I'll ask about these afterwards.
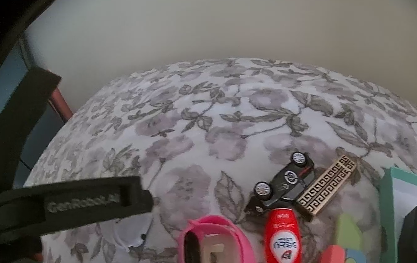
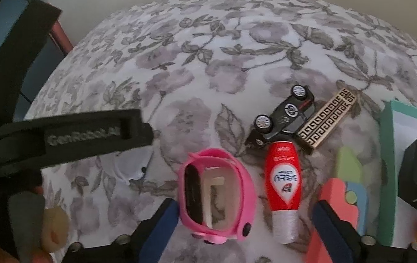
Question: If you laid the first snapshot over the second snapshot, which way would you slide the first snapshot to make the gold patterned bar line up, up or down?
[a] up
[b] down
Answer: [a]

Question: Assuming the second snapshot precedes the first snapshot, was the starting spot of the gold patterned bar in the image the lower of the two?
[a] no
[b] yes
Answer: [a]

